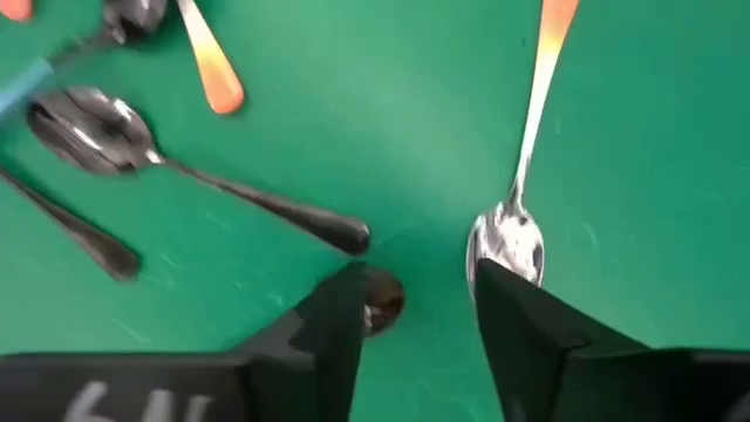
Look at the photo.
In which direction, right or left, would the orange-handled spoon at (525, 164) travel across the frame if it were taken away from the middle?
Right
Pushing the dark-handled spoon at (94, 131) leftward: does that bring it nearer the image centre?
No
